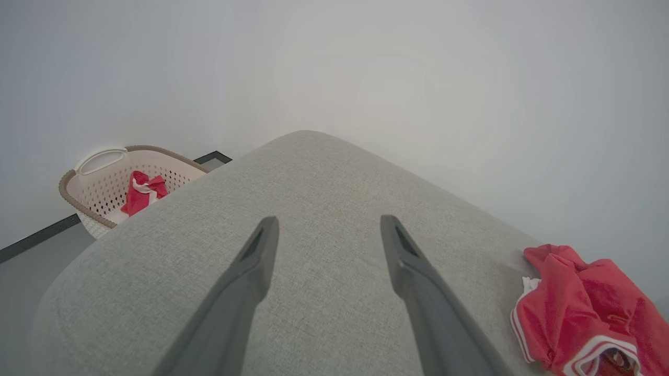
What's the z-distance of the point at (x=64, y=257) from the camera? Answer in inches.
20.6
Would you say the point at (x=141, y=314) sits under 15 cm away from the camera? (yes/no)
No.
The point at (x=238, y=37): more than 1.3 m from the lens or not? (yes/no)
No.
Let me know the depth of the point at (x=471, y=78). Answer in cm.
52.2
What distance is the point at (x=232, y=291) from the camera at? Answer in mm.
69
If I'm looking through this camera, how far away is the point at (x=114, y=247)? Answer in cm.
24.9
